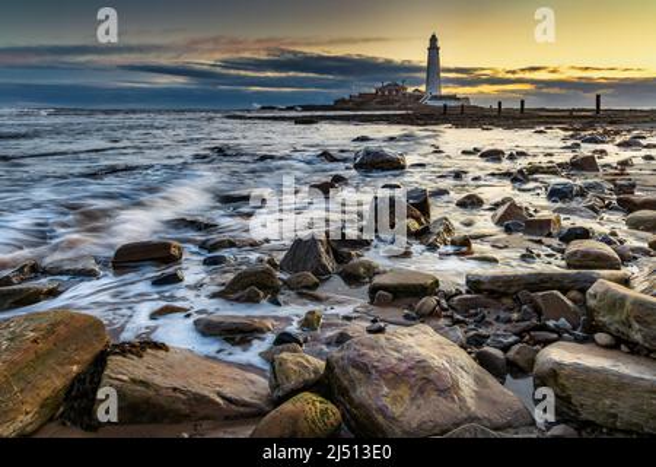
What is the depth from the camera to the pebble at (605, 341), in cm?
298.6
